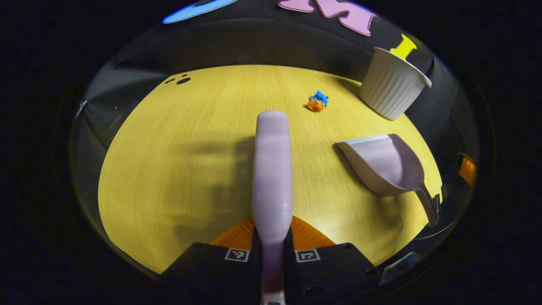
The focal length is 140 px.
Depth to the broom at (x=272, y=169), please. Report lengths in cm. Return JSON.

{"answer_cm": 11.4}

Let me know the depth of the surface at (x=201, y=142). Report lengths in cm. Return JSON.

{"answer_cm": 20.0}

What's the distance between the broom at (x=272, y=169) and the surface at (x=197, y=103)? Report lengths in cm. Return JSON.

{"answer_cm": 26.6}

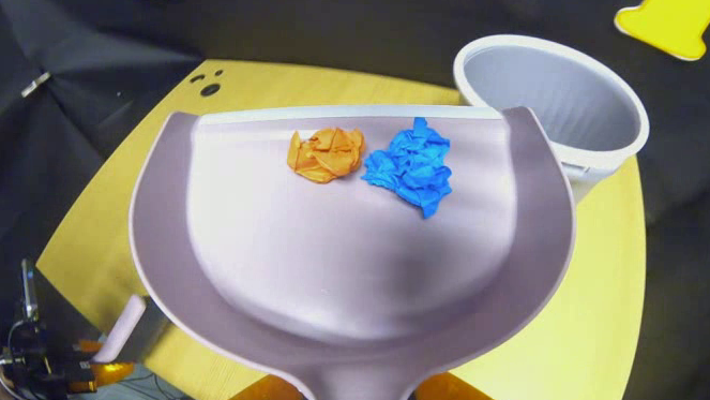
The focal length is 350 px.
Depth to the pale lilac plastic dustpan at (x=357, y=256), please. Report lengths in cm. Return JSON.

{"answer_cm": 16.3}

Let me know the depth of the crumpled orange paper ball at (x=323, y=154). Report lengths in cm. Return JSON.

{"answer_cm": 17.8}

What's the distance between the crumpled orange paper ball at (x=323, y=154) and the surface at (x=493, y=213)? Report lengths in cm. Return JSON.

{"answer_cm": 9.2}

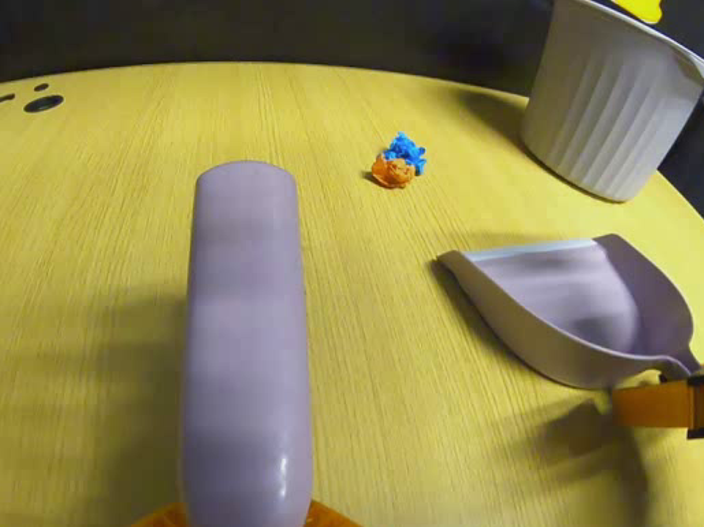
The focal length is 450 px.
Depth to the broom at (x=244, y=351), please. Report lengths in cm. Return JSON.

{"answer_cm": 10.8}

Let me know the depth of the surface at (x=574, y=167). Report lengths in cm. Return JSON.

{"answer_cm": 43.2}

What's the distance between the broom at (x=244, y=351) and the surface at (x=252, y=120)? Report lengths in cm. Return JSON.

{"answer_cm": 38.8}

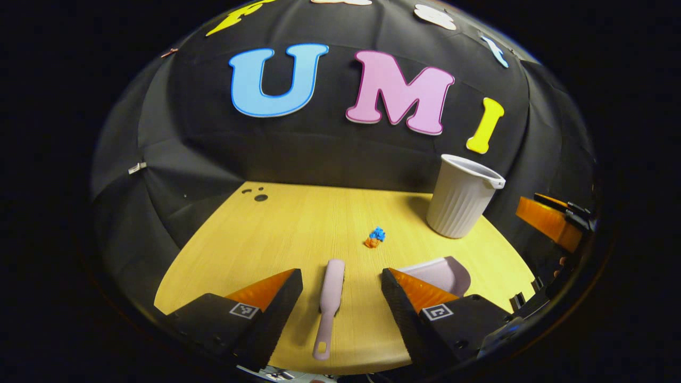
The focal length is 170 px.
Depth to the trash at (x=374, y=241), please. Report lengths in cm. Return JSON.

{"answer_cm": 40.8}

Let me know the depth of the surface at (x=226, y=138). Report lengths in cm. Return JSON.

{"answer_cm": 47.9}

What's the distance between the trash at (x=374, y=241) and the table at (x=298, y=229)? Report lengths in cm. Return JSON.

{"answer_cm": 21.0}

